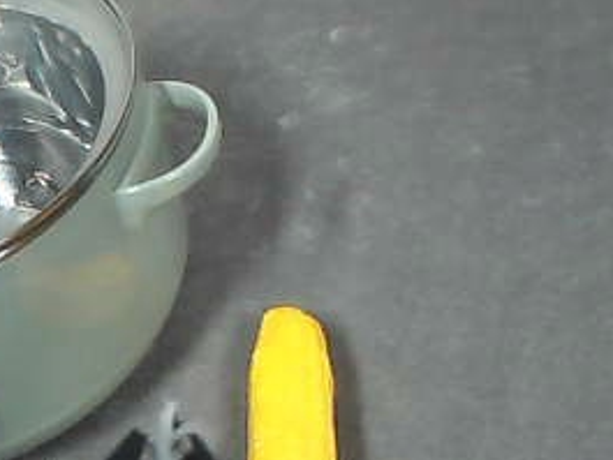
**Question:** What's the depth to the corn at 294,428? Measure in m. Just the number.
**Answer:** 0.44

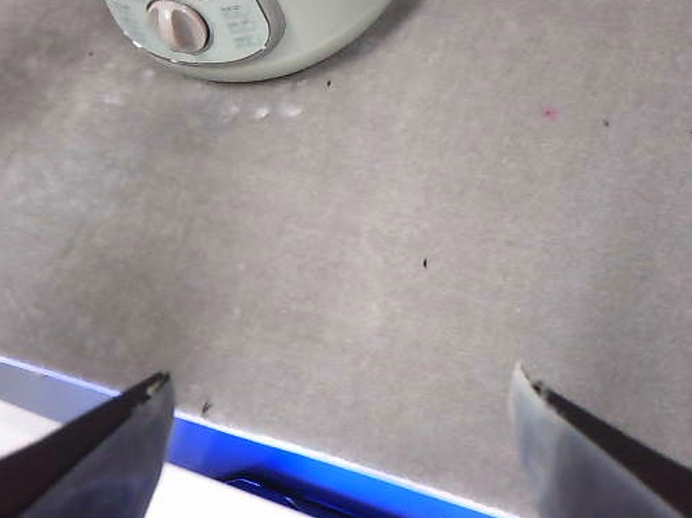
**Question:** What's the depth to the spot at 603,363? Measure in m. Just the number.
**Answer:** 0.34

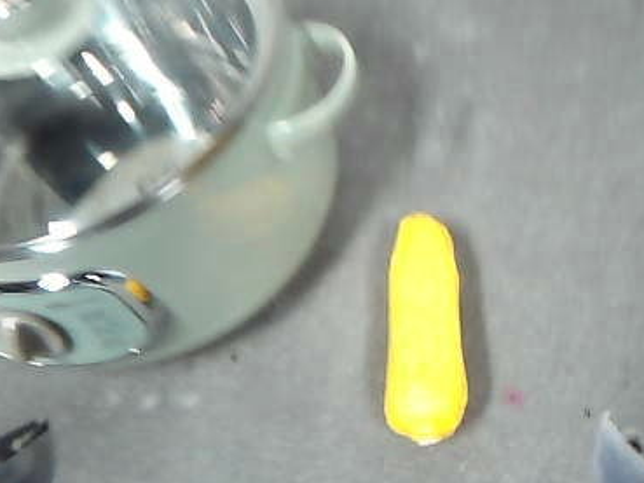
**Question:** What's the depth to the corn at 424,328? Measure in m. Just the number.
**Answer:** 0.39

